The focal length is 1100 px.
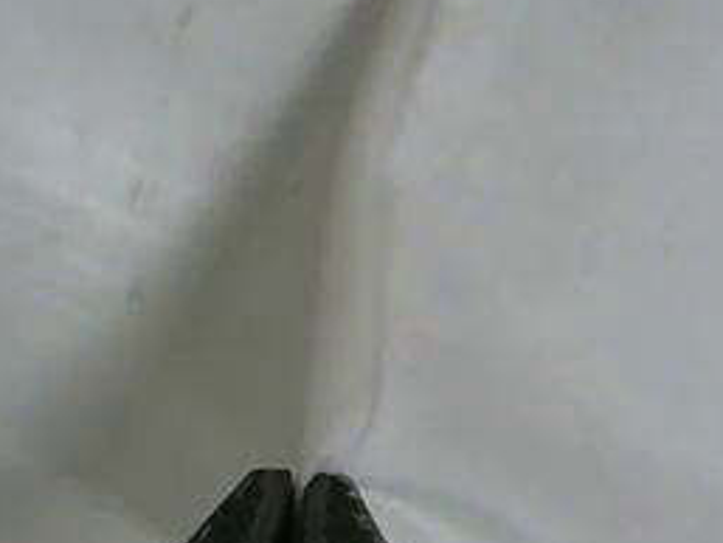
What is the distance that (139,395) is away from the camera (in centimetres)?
17.5

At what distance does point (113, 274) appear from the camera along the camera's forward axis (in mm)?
172

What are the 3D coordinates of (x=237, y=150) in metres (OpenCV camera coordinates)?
(-0.021, -0.020, 0.185)

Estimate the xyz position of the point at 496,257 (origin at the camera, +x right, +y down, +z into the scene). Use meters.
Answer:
(0.024, -0.002, 0.198)

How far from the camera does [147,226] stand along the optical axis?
0.175 metres

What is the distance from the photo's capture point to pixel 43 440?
0.541 ft

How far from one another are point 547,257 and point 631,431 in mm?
42

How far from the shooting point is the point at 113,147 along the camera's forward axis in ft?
0.563

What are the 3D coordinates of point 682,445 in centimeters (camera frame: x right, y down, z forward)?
(6.7, 3.7, 22.9)

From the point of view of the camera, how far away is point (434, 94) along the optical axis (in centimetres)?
18.7

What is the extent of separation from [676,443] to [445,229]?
7.7 centimetres

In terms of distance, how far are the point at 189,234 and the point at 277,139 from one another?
0.078 ft

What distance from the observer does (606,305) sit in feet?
0.710

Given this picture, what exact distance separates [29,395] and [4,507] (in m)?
0.017

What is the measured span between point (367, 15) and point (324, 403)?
7.1 centimetres

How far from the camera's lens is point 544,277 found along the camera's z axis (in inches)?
8.10

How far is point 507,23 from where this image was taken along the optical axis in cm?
19.6
